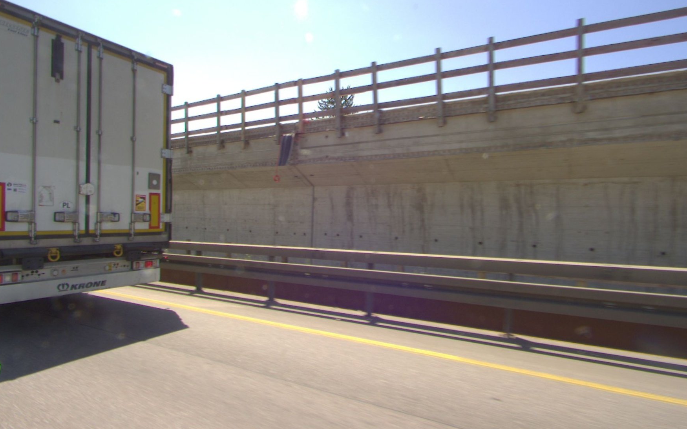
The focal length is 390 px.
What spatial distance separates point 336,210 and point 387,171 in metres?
2.22

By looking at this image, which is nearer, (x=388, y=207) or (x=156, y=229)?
(x=156, y=229)

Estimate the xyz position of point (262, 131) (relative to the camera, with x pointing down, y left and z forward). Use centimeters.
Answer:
(-243, 248, 1170)

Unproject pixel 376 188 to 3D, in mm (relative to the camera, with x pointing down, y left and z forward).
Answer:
(-707, -920, 10941)

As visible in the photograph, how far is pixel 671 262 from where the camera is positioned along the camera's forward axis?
7.73 m

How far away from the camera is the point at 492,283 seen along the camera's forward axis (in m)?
9.45

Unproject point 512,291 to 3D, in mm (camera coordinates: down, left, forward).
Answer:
(1761, -4016, 9231)

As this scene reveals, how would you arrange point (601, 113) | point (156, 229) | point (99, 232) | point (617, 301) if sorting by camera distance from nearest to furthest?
point (99, 232) → point (156, 229) → point (601, 113) → point (617, 301)

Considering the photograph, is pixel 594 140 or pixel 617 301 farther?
pixel 617 301

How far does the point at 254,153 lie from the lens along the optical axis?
11.9 metres

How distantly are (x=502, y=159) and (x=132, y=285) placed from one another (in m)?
7.52

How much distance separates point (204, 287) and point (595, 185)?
8907 mm

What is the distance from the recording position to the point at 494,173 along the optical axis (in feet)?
29.8

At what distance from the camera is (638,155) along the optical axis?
24.2 feet

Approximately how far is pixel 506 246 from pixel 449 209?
1.59 metres

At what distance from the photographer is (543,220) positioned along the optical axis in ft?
29.1

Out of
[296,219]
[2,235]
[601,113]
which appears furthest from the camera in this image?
[296,219]

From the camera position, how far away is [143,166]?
5776 mm

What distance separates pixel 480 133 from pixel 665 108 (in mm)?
3160

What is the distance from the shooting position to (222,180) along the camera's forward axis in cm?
1342

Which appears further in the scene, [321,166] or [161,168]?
[321,166]

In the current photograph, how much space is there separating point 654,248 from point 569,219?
1.59 meters

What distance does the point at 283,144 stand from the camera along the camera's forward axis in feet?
35.2
